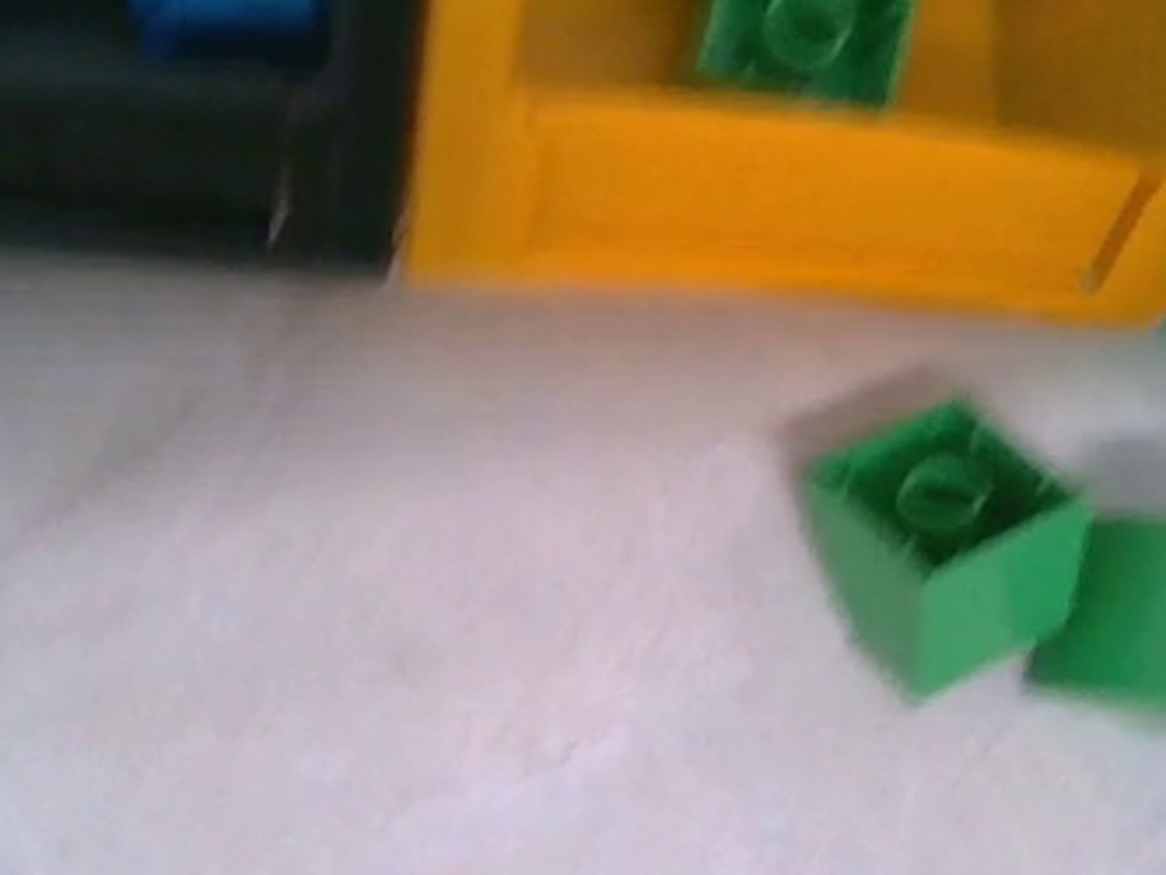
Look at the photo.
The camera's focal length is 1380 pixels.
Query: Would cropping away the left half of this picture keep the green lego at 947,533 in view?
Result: yes
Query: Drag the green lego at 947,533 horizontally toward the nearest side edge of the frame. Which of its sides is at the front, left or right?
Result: right
